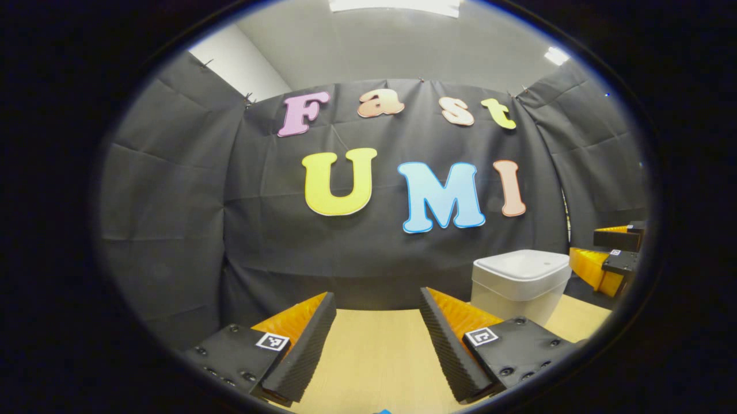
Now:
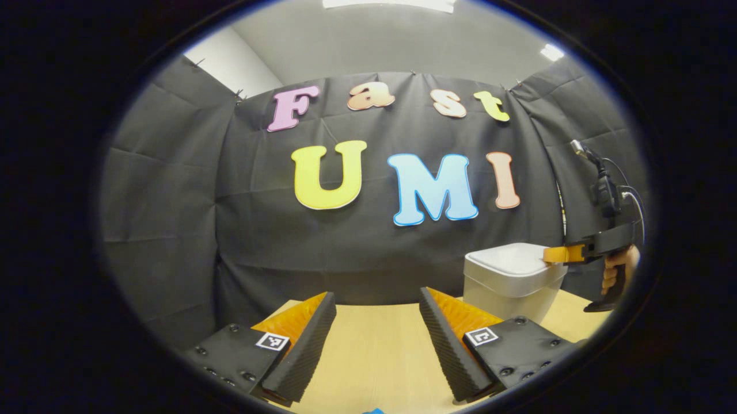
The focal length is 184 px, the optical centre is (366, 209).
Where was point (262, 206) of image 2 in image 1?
[272, 210]
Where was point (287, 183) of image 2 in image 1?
[297, 189]
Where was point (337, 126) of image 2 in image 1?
[347, 133]
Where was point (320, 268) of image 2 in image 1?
[329, 273]
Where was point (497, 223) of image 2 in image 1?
[504, 230]
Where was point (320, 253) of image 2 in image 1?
[329, 258]
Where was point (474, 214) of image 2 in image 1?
[481, 221]
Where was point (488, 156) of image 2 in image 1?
[495, 164]
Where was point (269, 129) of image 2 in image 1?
[279, 134]
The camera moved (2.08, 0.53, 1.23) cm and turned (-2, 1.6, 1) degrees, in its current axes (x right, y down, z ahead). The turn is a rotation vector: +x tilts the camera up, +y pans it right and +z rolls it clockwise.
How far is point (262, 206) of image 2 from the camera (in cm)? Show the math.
Same point in image 1: (272, 210)
Lens distortion: too large to triangulate
Depth ≈ 76.4 cm
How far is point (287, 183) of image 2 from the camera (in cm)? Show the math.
Same point in image 1: (297, 189)
Lens distortion: small
Corrected for the turn = (297, 189) rotated by (2, -1.6, -1) degrees = (290, 183)
Disparity in x = 290 - 287 = 3 px, too small to triangulate
Depth ≈ 77.8 cm
